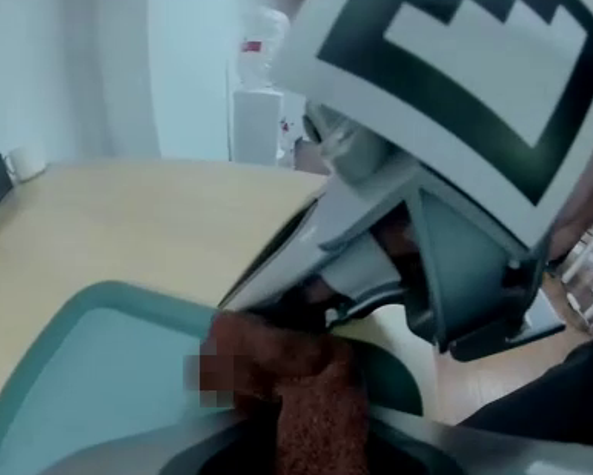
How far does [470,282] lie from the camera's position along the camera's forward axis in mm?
67

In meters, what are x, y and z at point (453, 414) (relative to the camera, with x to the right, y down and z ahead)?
(0.746, 0.788, 0.732)

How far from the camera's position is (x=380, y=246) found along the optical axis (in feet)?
0.27

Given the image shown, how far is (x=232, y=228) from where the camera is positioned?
0.782 feet

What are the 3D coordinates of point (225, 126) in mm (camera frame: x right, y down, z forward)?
(-388, -618, 1249)

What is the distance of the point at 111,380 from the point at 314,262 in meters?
0.14

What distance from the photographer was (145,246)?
20.5 centimetres

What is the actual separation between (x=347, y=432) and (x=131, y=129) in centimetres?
106.7

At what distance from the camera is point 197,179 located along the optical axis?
342 mm

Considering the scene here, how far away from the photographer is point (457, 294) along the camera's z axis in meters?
0.07

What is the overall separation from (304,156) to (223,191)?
318.4cm

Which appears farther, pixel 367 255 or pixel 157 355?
pixel 157 355

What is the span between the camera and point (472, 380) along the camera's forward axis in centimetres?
86.7

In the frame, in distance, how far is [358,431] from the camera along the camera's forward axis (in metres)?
0.05

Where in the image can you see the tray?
(77, 380)

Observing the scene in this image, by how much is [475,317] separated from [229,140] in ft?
5.12

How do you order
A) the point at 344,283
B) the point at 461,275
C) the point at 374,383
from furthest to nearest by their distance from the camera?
the point at 374,383, the point at 344,283, the point at 461,275

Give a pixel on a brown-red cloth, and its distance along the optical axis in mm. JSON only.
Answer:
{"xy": [294, 355], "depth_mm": 71}

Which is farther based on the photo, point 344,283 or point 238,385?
point 344,283
